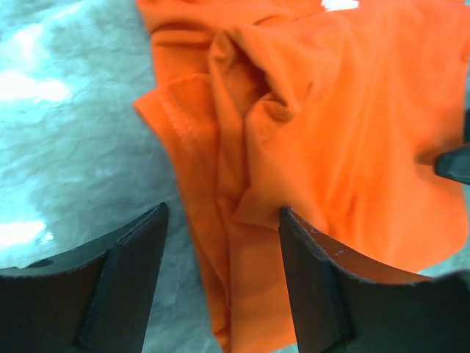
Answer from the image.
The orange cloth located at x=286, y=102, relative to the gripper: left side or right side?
right
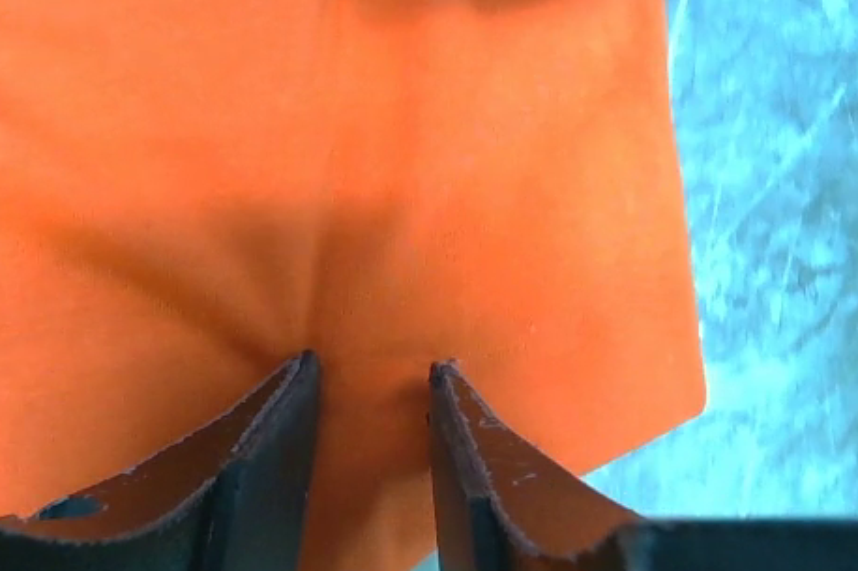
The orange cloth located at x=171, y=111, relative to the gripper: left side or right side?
left
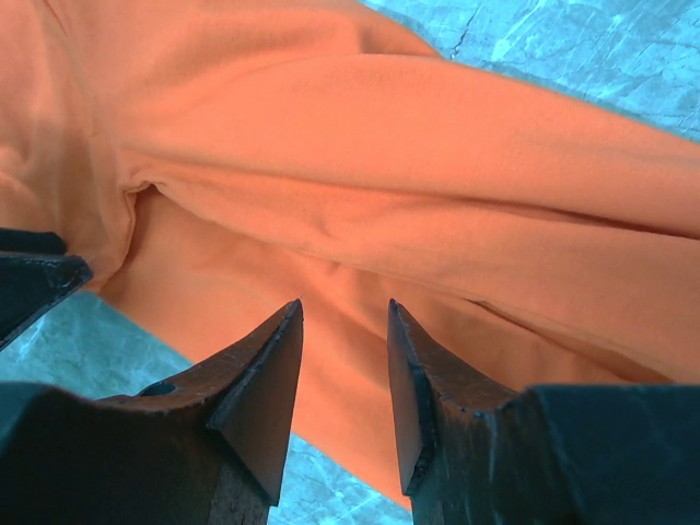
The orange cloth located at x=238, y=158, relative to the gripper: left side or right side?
left
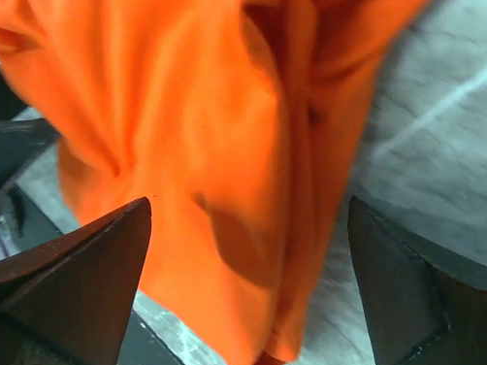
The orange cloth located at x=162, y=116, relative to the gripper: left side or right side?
left
